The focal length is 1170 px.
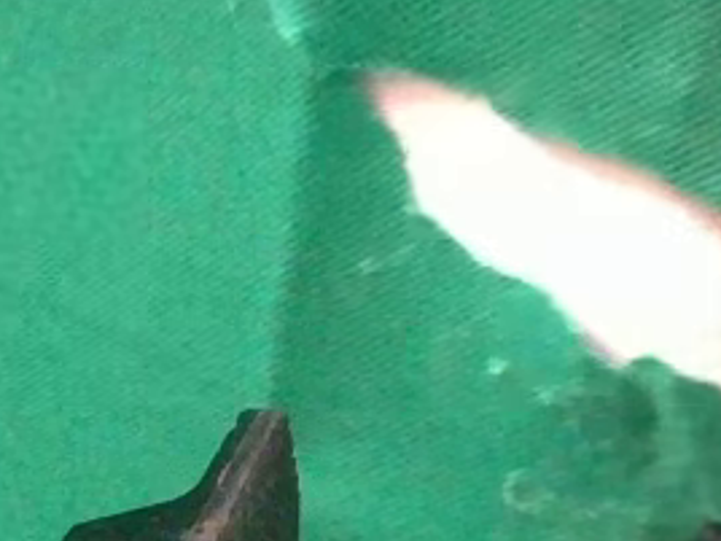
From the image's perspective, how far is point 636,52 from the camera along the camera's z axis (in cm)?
16.8

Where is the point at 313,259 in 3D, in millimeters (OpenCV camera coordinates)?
(-7, -2, 204)

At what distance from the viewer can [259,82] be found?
20.3 cm

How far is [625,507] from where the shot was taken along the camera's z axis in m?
0.182

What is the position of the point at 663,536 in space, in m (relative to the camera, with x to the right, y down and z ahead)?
(0.048, 0.043, 0.180)

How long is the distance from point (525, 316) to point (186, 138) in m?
0.068

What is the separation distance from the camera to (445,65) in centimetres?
18.4

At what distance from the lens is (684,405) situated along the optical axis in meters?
0.175

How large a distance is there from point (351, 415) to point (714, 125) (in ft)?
0.264

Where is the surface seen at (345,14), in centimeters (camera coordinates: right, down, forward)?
(-0.1, -4.0, 19.2)

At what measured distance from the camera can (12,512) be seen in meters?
0.259

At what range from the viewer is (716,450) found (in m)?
0.173

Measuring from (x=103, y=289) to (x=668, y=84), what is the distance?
0.115 meters

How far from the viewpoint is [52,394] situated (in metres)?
0.244

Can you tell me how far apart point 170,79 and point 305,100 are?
2.6cm

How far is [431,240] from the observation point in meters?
0.191

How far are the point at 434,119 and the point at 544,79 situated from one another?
1.9 cm
